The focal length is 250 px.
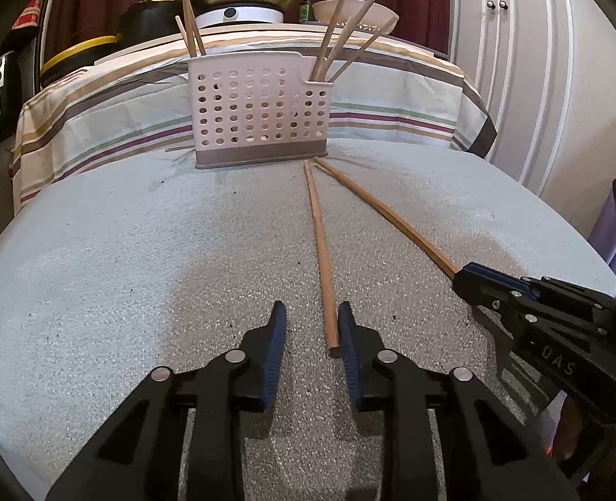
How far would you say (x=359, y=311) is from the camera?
0.14m

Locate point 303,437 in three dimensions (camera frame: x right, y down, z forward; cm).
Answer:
(-0.2, 8.0, 8.4)

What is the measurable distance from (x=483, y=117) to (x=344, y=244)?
2.076 ft

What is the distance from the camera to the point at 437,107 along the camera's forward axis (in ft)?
1.54

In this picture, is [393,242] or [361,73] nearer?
[393,242]

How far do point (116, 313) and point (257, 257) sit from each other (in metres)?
0.11

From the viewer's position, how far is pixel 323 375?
4.27 inches

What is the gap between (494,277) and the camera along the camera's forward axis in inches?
4.98

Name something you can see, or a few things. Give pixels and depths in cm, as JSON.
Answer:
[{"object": "striped cloth", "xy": [393, 104], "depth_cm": 47.7}, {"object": "white perforated utensil caddy", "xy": [261, 108], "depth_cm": 26.7}]

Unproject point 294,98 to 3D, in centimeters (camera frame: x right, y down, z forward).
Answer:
(-1.7, -19.0, 27.0)

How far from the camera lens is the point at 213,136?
0.901 feet

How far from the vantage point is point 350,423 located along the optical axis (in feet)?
0.29

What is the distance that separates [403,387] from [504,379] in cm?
9.9

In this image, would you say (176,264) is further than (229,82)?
No

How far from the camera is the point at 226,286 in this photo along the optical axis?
0.482 ft

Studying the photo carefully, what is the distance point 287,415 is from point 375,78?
57.9cm

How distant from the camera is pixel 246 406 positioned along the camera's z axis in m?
0.07

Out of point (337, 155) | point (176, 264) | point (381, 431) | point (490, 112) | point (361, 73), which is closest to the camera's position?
point (381, 431)
